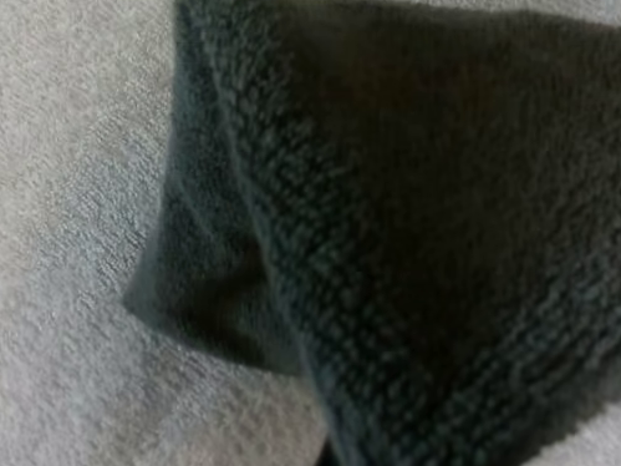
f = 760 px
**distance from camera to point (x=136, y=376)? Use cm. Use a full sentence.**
In camera coordinates, point (x=136, y=376) has a depth of 31 centimetres.

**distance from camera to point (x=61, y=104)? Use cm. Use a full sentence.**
In camera coordinates, point (x=61, y=104) has a depth of 30 centimetres.

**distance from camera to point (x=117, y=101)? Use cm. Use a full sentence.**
In camera coordinates, point (x=117, y=101) has a depth of 29 centimetres.

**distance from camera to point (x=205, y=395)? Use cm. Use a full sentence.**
In camera coordinates, point (x=205, y=395) has a depth of 30 centimetres.

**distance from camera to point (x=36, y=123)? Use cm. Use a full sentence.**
In camera coordinates, point (x=36, y=123) has a depth of 30 centimetres.

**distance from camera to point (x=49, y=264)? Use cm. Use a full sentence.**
In camera coordinates, point (x=49, y=264) has a depth of 31 centimetres.

